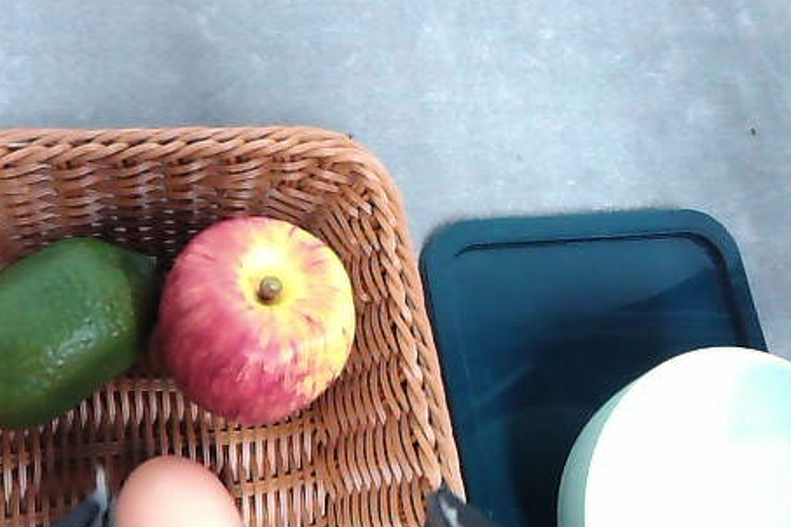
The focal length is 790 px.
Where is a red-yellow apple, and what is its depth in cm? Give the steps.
Position in the image: (259, 295)
Edge pixels: (256, 217), (256, 423)
Apparent size = 423 − 217 = 206 px
Physical size ≈ 7.3 cm
Depth = focal length × physical size / apparent size = 790 × 7.3 / 206 = 28.0 cm
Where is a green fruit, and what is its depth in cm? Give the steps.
Position in the image: (60, 321)
Edge pixels: (5, 268), (91, 392)
Apparent size = √((91 − 5)² + (392 − 268)²) = 151 px
Physical size ≈ 5.1 cm
Depth = focal length × physical size / apparent size = 790 × 5.1 / 151 = 26.7 cm
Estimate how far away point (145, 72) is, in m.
0.371
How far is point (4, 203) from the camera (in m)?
0.295
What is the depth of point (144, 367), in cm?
31.8
